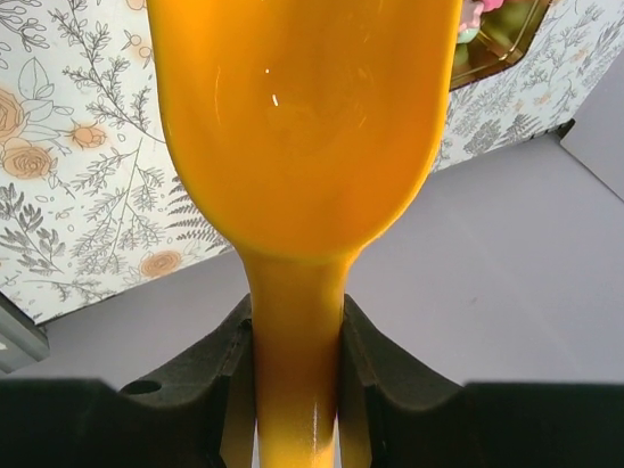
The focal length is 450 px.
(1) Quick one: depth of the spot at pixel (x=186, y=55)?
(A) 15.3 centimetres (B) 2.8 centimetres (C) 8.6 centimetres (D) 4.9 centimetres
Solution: (C) 8.6 centimetres
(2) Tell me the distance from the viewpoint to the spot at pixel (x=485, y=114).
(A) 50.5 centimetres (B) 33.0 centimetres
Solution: (A) 50.5 centimetres
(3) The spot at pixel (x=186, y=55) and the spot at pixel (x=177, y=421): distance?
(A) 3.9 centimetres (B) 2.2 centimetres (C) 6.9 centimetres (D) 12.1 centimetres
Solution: (C) 6.9 centimetres
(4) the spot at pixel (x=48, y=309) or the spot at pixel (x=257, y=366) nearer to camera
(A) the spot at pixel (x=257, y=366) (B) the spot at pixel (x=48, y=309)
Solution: (A) the spot at pixel (x=257, y=366)
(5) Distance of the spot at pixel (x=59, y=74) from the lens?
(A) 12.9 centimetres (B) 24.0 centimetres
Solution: (B) 24.0 centimetres
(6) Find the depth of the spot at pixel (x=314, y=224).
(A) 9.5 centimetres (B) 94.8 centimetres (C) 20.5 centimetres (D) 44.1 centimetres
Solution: (A) 9.5 centimetres
